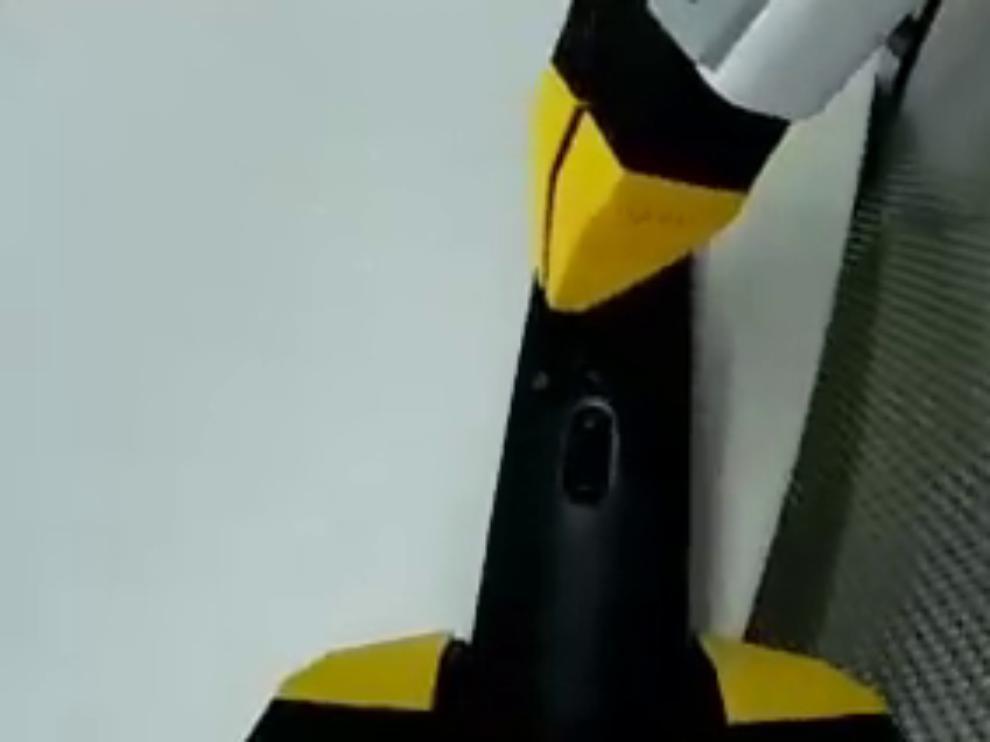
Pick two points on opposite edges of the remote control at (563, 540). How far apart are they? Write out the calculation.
Actual span ≈ 3.7 cm
Endpoints: (488, 540), (687, 540)
Span in the image = 687 − 488 = 199 px
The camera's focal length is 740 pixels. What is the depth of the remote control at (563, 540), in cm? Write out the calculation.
Depth = focal length × actual span ÷ span in the image = 740 × 3.7 ÷ 199 = 13.8 cm
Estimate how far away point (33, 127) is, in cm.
26.1
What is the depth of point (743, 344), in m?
0.175
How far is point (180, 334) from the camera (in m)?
0.181
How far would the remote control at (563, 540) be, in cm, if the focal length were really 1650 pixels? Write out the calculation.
Depth = focal length × actual span ÷ span in the image = 1650 × 3.7 ÷ 199 = 30.7 cm
